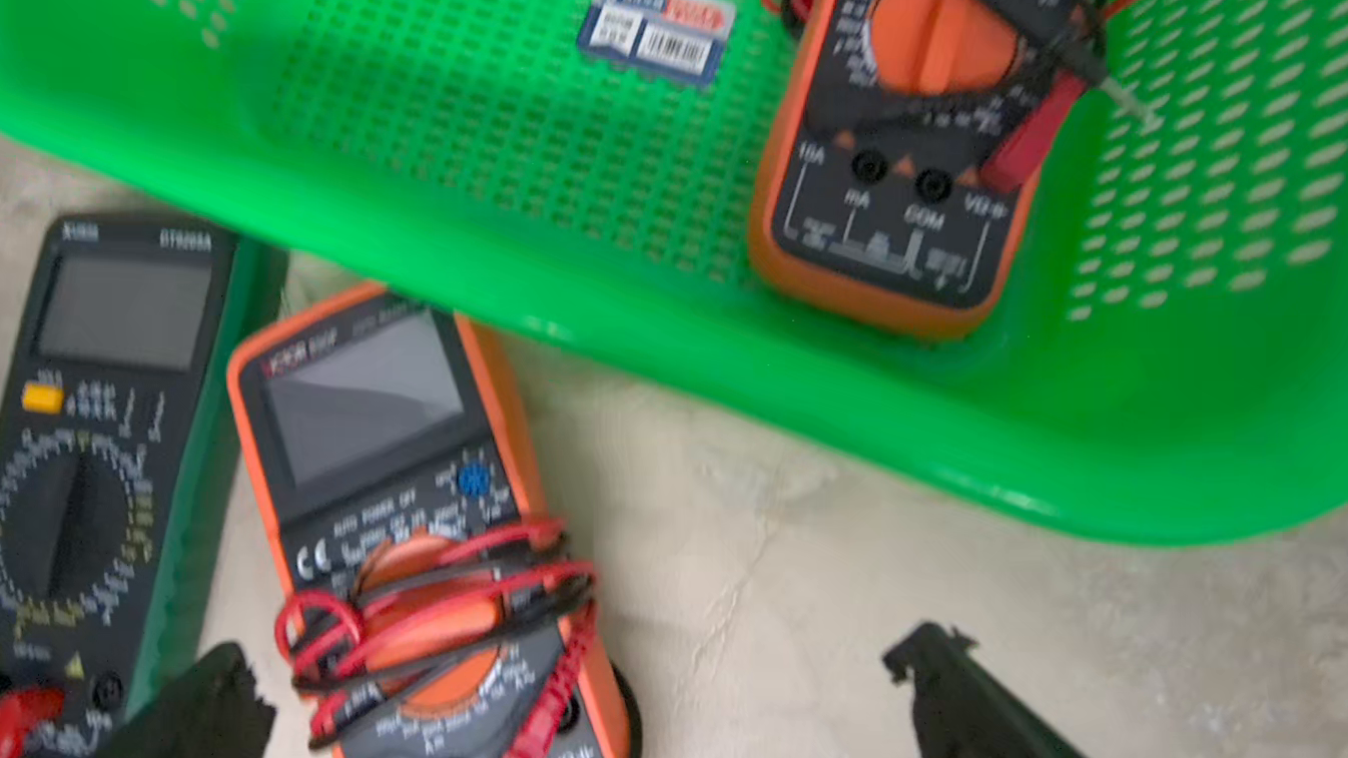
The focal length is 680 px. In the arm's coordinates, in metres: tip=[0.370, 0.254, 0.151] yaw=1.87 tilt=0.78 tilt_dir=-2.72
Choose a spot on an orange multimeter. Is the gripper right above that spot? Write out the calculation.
Orange multimeter: at (932, 51)
Spot straight below the gripper: (632, 599)
Offset right in the picture ≈ 0.093 m
Offset up in the picture ≈ 0.146 m
Picture right, in the arm's axes = (cos(yaw), sin(yaw)) = (cos(1.87), sin(1.87)) = (-0.295, 0.956)
Picture up, in the arm's axes = (-sin(yaw), cos(yaw)) = (-0.956, -0.295)
Move = offset right · picture right + offset up · picture up = 0.093 · (-0.295, 0.956) + 0.146 · (-0.956, -0.295) = (-0.167, 0.046) m
Goal = tip + move = (0.370, 0.254) + (-0.167, 0.046) = (0.203, 0.300) m
Distance to move = √((-0.167)² + 0.046²) = 0.173 m
Lined up (within 0.02 m)? 0.173 ≥ 0.02, so no
